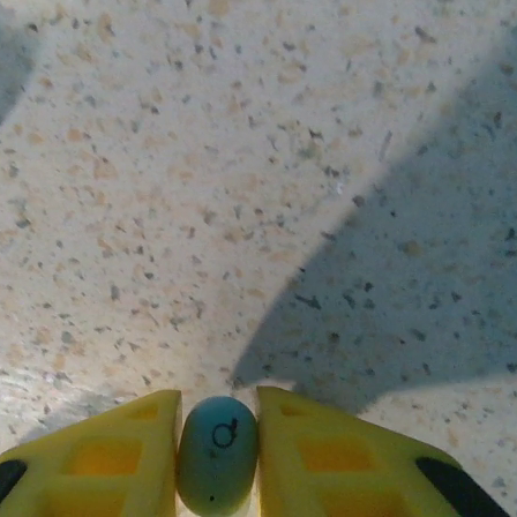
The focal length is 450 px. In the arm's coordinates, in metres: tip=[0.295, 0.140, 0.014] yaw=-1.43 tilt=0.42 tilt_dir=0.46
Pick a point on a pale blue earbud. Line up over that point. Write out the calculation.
Pale blue earbud: pixel (216, 454)
Where the gripper would land: (217, 412)
Gap right in the picture ≈ 0.002 m
Gap up in the picture ≈ -0.002 m
Picture right, in the arm's axes = (cos(yaw), sin(yaw)) = (cos(-1.43), sin(-1.43)) = (0.140, -0.990)
Picture up, in the arm's axes = (-sin(yaw), cos(yaw)) = (0.990, 0.140)
Move = gap right · picture right + gap up · picture up = 0.002 · (0.140, -0.990) + (-0.002) · (0.990, 0.140) = (-0.002, -0.002) m
New position = tip + move = (0.295, 0.140) + (-0.002, -0.002) = (0.293, 0.138) m
Distance to move = √((-0.002)² + (-0.002)²) = 0.003 m
Lined up already (within 0.02 m)? 0.003 < 0.02, so yes
